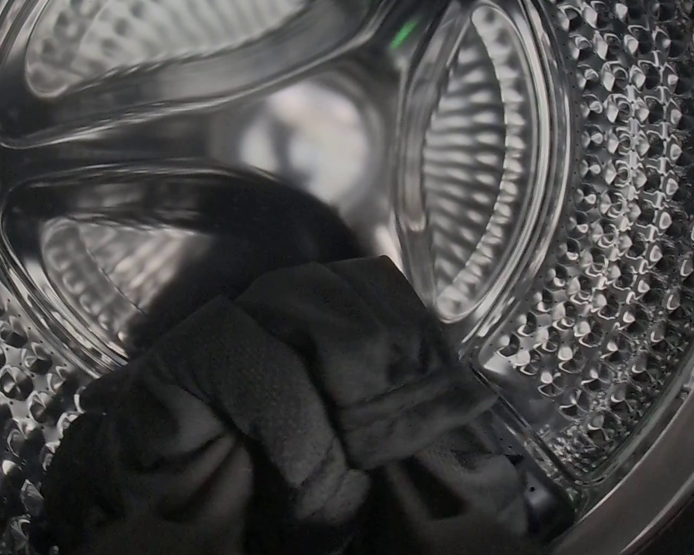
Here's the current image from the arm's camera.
Query: How big is the depth gap between the surface at [519, 350] and the surface at [208, 108]?
Result: 13.3 cm
Query: Who's closer to the camera, the surface at [256, 24] or the surface at [129, 247]?
Result: The surface at [256, 24]
Query: Measure the straight-line distance from the surface at [315, 172] to the surface at [208, 108].
Result: 7.0 cm
